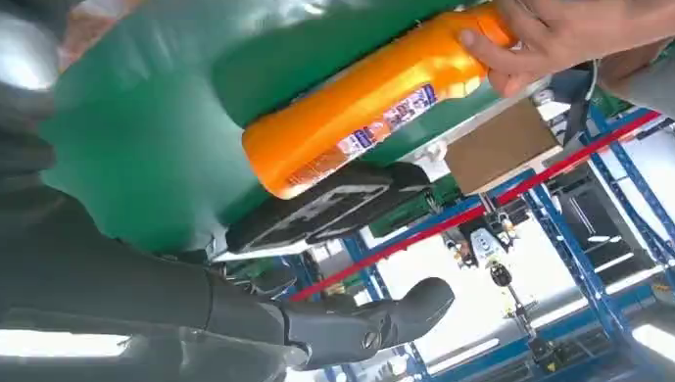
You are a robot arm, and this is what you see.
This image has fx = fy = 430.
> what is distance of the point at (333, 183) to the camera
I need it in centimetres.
62.6cm.
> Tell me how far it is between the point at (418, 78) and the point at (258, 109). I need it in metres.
0.148m.
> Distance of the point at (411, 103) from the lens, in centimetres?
37.2cm.
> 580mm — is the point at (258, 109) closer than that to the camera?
Yes.
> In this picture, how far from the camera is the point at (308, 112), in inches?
14.9in.
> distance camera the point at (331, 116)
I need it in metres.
0.373m.
